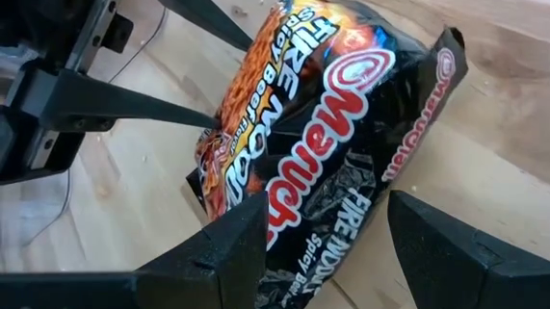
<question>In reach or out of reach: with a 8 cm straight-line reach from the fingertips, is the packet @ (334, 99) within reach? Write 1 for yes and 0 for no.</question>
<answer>1</answer>
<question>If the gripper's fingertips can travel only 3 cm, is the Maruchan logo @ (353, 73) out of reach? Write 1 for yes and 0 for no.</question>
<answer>1</answer>
